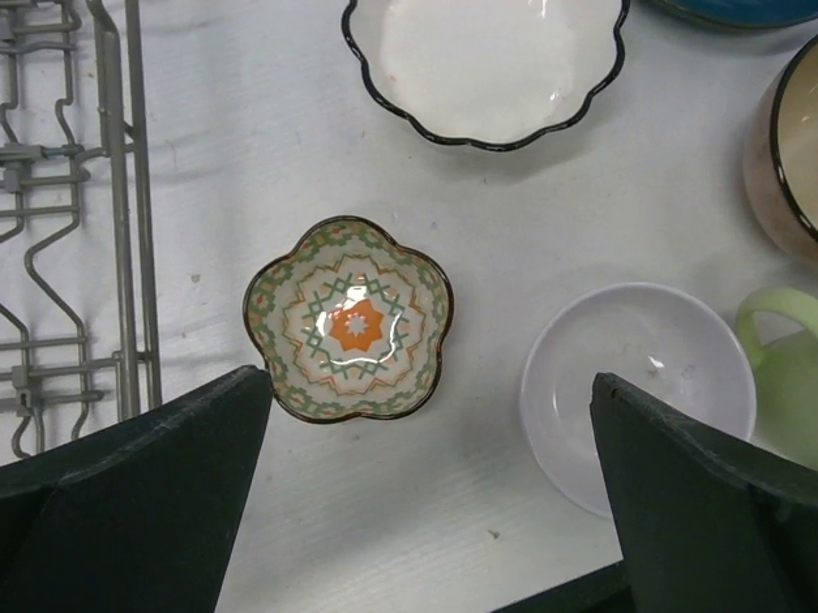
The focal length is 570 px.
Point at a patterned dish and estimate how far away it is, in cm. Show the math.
Position in the image: (347, 303)
Edge pixels: (246, 325), (451, 312)
Apparent size = √((451 − 246)² + (325 − 312)²) = 205 px
Physical size ≈ 9.8 cm
Distance = focal length × physical size / apparent size = 570 × 9.8 / 205 = 27.2 cm
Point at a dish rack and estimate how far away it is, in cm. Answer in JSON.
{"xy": [1, 358], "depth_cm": 29.3}
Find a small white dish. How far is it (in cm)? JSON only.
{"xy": [636, 331], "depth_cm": 30.3}
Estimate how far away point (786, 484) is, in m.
0.076
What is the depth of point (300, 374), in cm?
28.8
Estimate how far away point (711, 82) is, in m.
0.324
